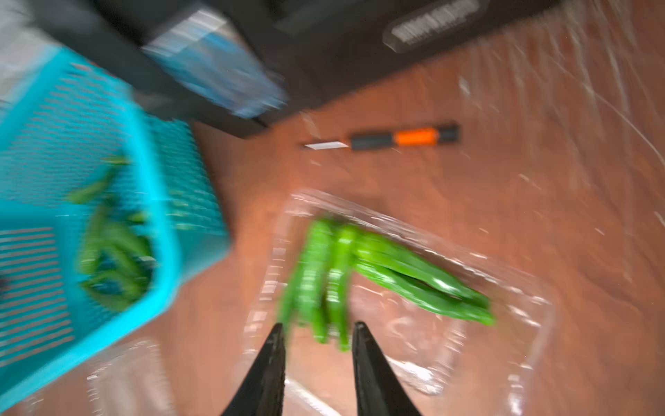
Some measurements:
(1) Hey, which is nearer the camera, the point at column 282, row 128 or the point at column 497, row 190?
Solution: the point at column 497, row 190
(2) Camera distance of the point at column 349, row 105?
Solution: roughly 23 cm
(3) what depth is the point at column 346, row 181 at
Solution: roughly 23 cm
(4) Camera distance of the point at column 538, row 182?
Solution: roughly 18 cm
(5) Determine whether the point at column 155, row 300 is located at a distance greater than 10 cm from the camera.
Solution: yep
(6) distance from camera to the point at column 533, row 313?
Solution: roughly 17 cm
